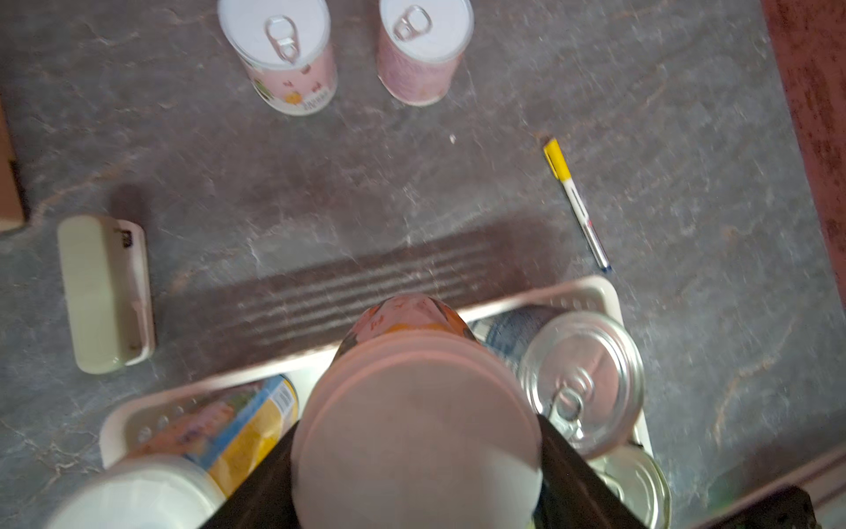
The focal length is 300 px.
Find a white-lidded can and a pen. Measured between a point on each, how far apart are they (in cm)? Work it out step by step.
White-lidded can: at (427, 28), depth ≈ 23.7 cm
Pen: at (551, 149), depth ≈ 30.7 cm
Gap across the image ≈ 14.5 cm
Depth gap = 30.7 − 23.7 = 7.0 cm
Distance = √(gap across the image² + depth gap²) = √(14.5² + 7.0²) = 16.1 cm
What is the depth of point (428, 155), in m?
0.293
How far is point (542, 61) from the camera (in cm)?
32.1
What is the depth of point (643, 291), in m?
0.326
